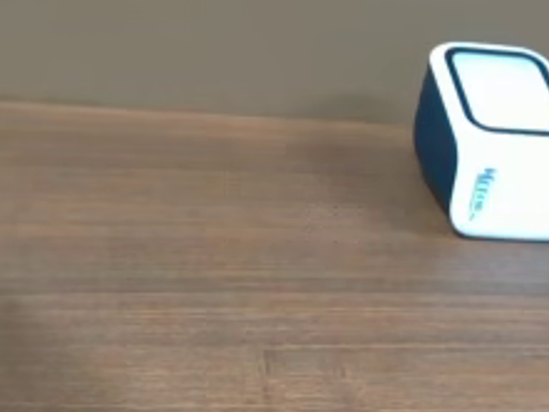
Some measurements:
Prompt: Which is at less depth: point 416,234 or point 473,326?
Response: point 473,326

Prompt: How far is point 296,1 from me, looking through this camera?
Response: ~60 cm

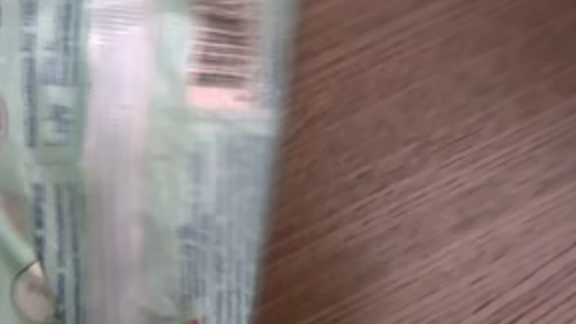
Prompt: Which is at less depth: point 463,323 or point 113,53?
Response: point 113,53

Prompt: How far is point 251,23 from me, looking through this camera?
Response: ~12 cm

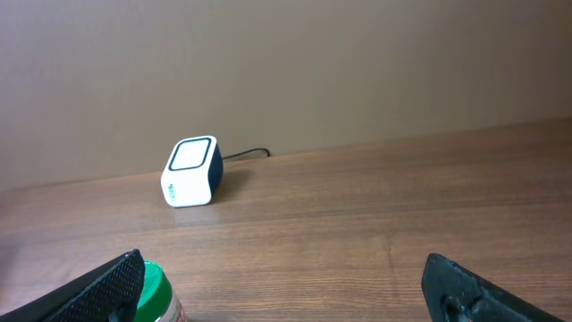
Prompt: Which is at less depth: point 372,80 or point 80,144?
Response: point 372,80

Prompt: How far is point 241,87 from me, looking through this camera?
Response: ~59 cm

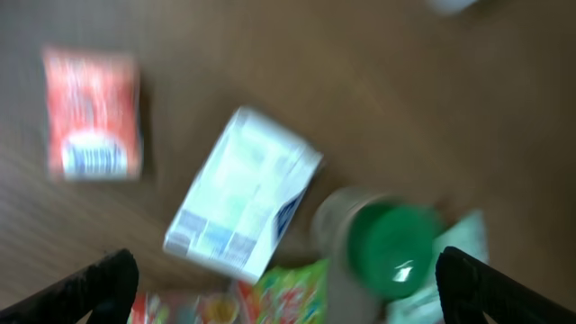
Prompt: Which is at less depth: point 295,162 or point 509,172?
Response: point 295,162

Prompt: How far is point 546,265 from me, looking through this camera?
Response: ~32 cm

